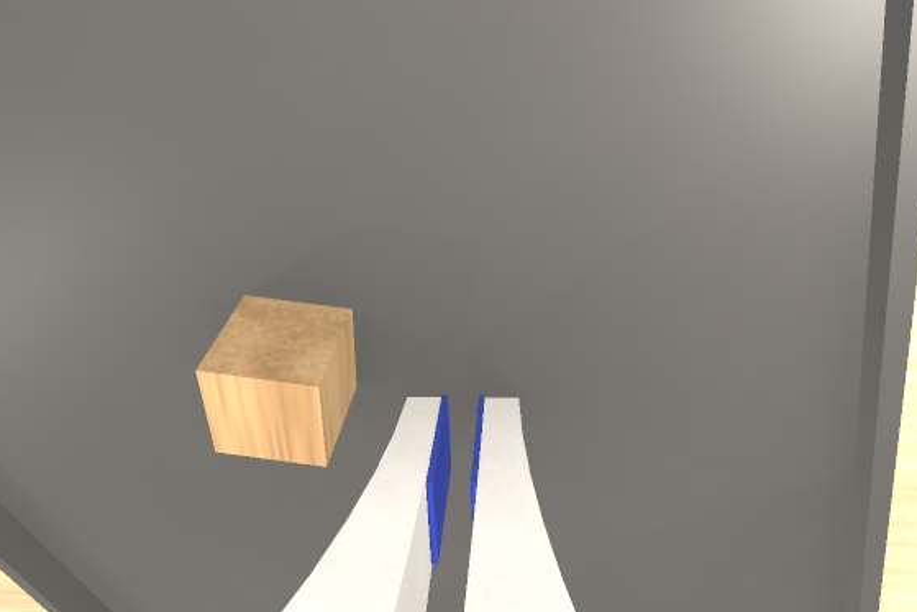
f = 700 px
Query: How far away does the tray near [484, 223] sit from the point where this was shot?
Result: About 11.0 cm.
Query: Which way and how far, horizontally and vertically, to line the fingers up with the cube?
Result: Left: 2.7 cm, up: 2.0 cm.
Query: Give me the side offset to the tray, measured from the fingertips.
Result: Right: 0.4 cm.
Query: Going 4 cm along the direction the fingers point: short of pixel [169, 506] still? Return a boolean.
Result: False
